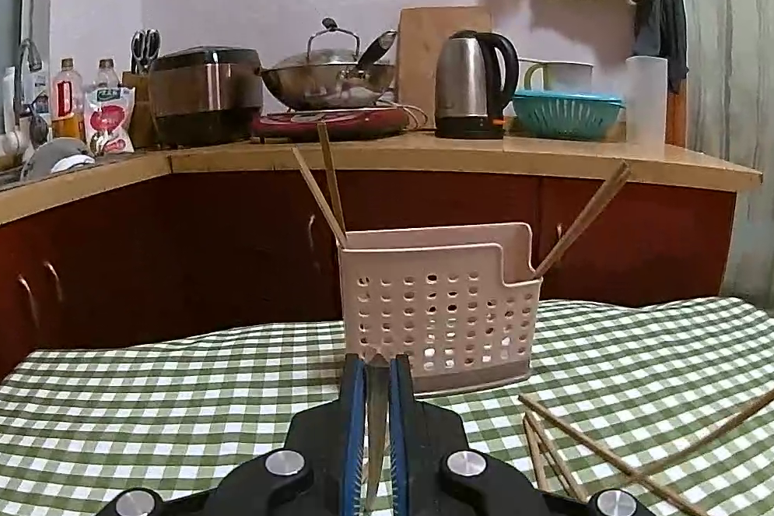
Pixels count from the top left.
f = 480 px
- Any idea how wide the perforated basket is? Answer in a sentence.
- The width across the perforated basket works out to 17.7 centimeters.
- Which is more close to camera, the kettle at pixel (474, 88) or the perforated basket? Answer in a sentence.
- Between the kettle at pixel (474, 88) and the perforated basket, the one closer to the camera is the perforated basket.
